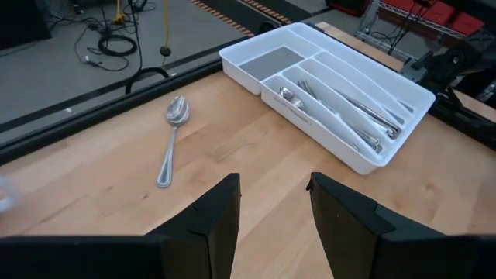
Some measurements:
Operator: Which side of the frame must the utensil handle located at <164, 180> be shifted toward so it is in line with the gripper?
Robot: right
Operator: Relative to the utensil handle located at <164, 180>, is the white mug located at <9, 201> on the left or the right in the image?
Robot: left
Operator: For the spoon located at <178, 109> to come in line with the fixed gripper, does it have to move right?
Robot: Yes
